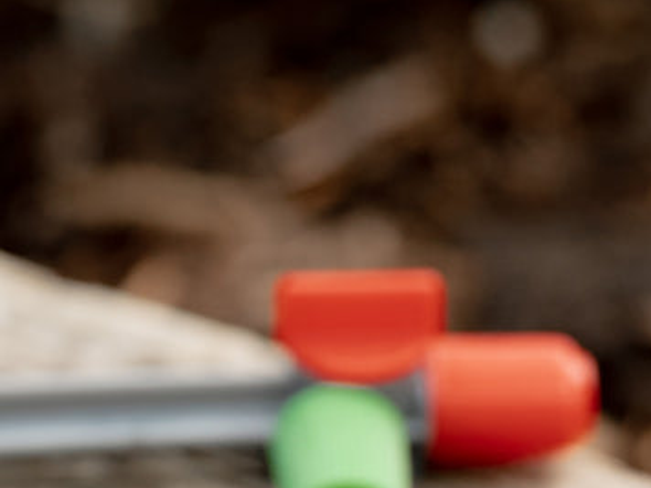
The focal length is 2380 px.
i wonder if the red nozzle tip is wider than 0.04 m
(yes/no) No
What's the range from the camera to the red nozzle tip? 0.310 m
